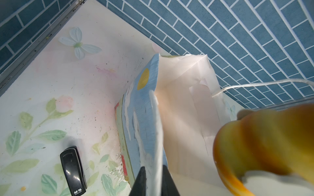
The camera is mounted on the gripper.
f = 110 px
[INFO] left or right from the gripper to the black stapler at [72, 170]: Left.
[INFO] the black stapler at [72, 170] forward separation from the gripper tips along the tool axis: 104 mm.
